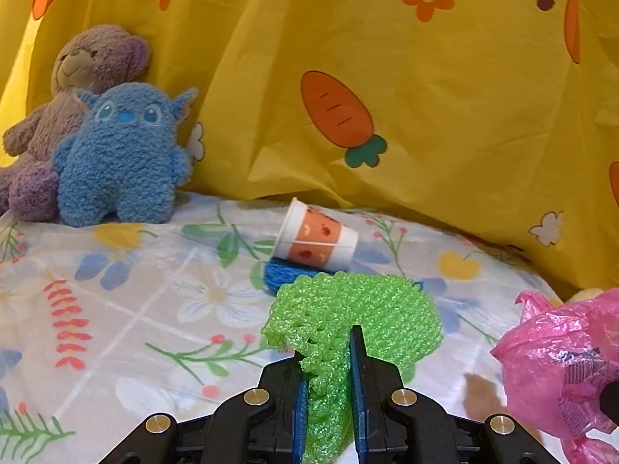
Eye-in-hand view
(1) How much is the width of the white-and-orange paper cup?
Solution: 8.2 centimeters.
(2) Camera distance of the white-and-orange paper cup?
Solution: 33.5 centimeters.
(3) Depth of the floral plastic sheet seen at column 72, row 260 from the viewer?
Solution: 26.7 centimeters.
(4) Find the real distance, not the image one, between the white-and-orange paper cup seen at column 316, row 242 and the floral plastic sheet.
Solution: 27.7 centimeters.
